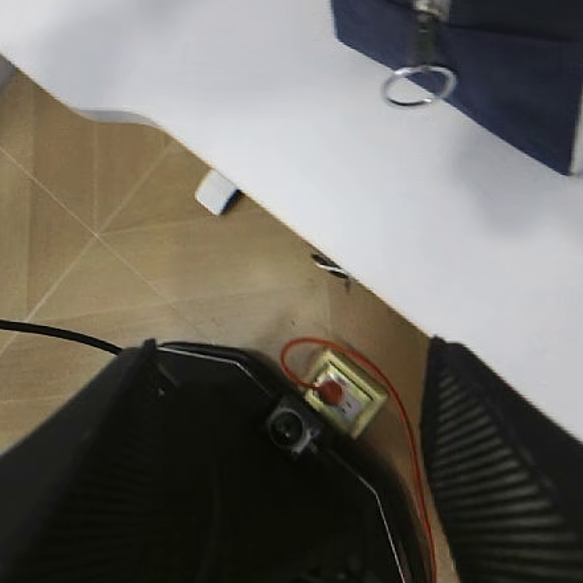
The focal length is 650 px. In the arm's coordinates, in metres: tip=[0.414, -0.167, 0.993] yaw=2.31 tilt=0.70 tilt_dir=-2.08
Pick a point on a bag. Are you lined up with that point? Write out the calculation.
Bag: pixel (490, 32)
Going straight down, the gripper lands at: (388, 396)
Offset right in the image ≈ 0.050 m
Offset up in the image ≈ 0.126 m
Image right, in the arm's axes = (cos(yaw), sin(yaw)) = (cos(2.31), sin(2.31)) = (-0.674, 0.739)
Image up, in the arm's axes = (-sin(yaw), cos(yaw)) = (-0.739, -0.674)
Move = offset right × image right + offset up × image up = 0.050 × (-0.674, 0.739) + 0.126 × (-0.739, -0.674) = (-0.127, -0.048) m
New position = tip + move = (0.414, -0.167) + (-0.127, -0.048) = (0.287, -0.215) m
Length of the move = √((-0.127)² + (-0.048)²) = 0.136 m
Lined up (within 0.02 m)? 0.136 ≥ 0.02, so no
